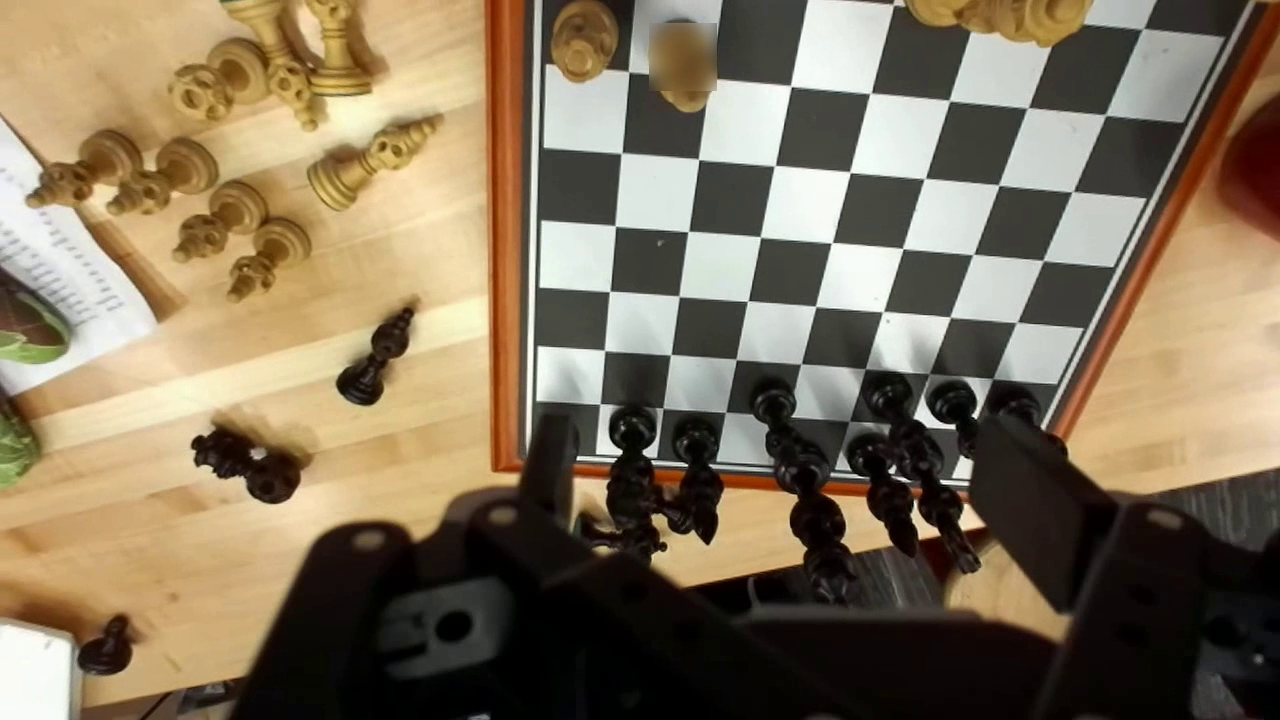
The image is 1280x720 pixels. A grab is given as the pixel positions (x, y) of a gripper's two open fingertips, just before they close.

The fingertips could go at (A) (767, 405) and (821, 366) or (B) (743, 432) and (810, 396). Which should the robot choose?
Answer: B

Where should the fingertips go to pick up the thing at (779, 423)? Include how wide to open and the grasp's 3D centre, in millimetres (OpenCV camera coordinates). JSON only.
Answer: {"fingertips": [[740, 424], [814, 404]], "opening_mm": 46, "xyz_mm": [83, 33, 448]}

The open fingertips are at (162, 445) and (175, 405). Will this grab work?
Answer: No

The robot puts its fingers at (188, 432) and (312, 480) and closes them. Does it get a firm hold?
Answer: Yes

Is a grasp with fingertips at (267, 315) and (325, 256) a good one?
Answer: No

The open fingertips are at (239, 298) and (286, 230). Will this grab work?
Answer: Yes

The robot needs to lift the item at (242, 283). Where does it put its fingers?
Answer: [[264, 227], [272, 305]]

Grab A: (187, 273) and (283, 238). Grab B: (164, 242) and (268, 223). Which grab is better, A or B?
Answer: B

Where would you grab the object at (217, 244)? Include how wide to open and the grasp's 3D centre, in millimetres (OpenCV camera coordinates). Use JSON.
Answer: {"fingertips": [[198, 265], [227, 192]], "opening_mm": 48, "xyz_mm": [-217, -66, 372]}

